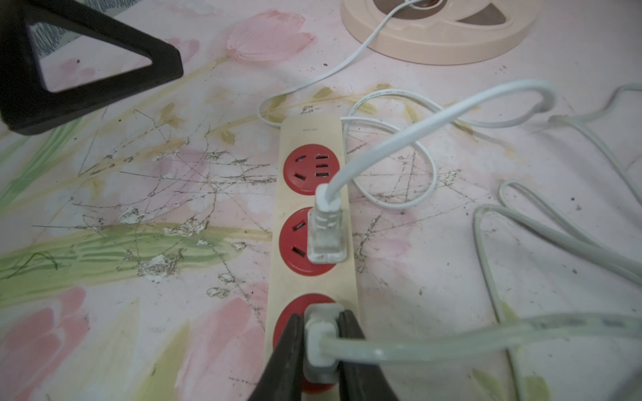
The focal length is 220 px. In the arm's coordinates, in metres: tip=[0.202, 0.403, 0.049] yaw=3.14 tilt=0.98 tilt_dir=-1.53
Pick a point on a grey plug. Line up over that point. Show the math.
Grey plug: pixel (321, 350)
Going straight down, the gripper lands at: (319, 324)
Error right in the image ≈ 0.002 m
Error up in the image ≈ -0.008 m
Image right, in the arm's axes = (cos(yaw), sin(yaw)) = (cos(3.14), sin(3.14)) = (-1.000, 0.002)
Image up, in the arm's axes = (-sin(yaw), cos(yaw)) = (-0.002, -1.000)
Move = error right × image right + error up × image up = 0.002 × (-1.000, 0.002) + (-0.008) × (-0.002, -1.000) = (-0.002, 0.008) m
New position = tip + move = (0.202, 0.403) + (-0.002, 0.008) = (0.200, 0.411) m
Length of the move = √((-0.002)² + 0.008²) = 0.008 m
Lined up already (within 0.02 m)? 0.008 < 0.02, so yes
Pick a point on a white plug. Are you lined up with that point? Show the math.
White plug: pixel (326, 229)
Going straight down, the gripper lands at: (319, 324)
Error right in the image ≈ 0.004 m
Error up in the image ≈ 0.033 m
Image right, in the arm's axes = (cos(yaw), sin(yaw)) = (cos(3.14), sin(3.14)) = (-1.000, 0.002)
Image up, in the arm's axes = (-sin(yaw), cos(yaw)) = (-0.002, -1.000)
Move = error right × image right + error up × image up = 0.004 × (-1.000, 0.002) + 0.033 × (-0.002, -1.000) = (-0.004, -0.033) m
New position = tip + move = (0.202, 0.403) + (-0.004, -0.033) = (0.198, 0.370) m
Length of the move = √((-0.004)² + (-0.033)²) = 0.033 m
Lined up (within 0.02 m)? 0.033 ≥ 0.02, so no
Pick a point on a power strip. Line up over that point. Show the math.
Power strip: pixel (311, 134)
Going straight down, the gripper lands at: (319, 324)
Error right in the image ≈ -0.007 m
Error up in the image ≈ 0.113 m
Image right, in the arm's axes = (cos(yaw), sin(yaw)) = (cos(3.14), sin(3.14)) = (-1.000, 0.002)
Image up, in the arm's axes = (-sin(yaw), cos(yaw)) = (-0.002, -1.000)
Move = error right × image right + error up × image up = -0.007 × (-1.000, 0.002) + 0.113 × (-0.002, -1.000) = (0.007, -0.113) m
New position = tip + move = (0.202, 0.403) + (0.007, -0.113) = (0.209, 0.290) m
Length of the move = √(0.007² + (-0.113)²) = 0.113 m
Lined up already (within 0.02 m)? 0.113 ≥ 0.02, so no
